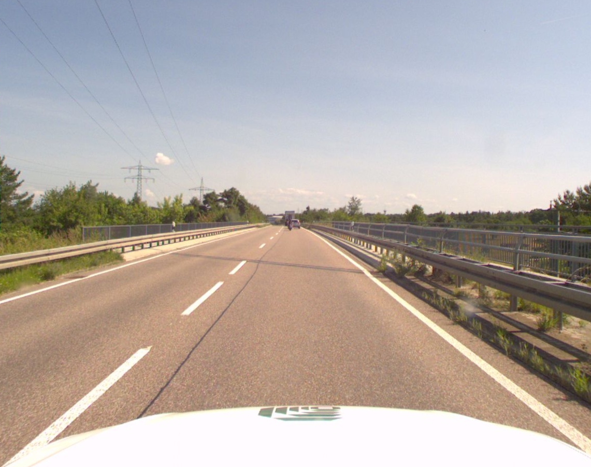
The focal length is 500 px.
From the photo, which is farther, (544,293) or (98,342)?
(98,342)

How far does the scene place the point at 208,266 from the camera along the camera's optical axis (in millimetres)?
16948

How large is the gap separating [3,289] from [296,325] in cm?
691

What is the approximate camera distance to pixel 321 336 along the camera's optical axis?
22.1 ft

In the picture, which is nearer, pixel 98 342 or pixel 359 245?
pixel 98 342

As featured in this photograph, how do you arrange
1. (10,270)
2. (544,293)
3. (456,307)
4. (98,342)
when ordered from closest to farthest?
(544,293) → (98,342) → (456,307) → (10,270)

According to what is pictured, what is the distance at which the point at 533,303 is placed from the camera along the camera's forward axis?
6391 millimetres

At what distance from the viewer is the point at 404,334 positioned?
6.78 m

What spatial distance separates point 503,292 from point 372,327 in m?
1.97

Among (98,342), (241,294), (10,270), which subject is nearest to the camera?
(98,342)

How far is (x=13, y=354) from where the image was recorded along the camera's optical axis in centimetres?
610

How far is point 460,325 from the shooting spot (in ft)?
24.0

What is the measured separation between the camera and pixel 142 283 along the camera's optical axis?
41.1 ft

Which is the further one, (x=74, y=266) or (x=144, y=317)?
(x=74, y=266)

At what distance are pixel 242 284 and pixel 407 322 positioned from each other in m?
5.60

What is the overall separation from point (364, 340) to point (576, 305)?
96.0 inches

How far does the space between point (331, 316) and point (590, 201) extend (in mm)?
71227

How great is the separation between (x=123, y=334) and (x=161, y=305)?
2290 mm

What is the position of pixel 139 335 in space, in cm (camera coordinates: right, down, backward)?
(-215, 138, -693)

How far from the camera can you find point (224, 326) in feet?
24.6

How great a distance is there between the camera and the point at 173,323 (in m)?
7.69

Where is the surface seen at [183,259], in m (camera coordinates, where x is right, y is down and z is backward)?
(-4.34, 1.00, -19.47)

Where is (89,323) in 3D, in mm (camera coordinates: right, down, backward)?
(-3208, 1377, -7842)
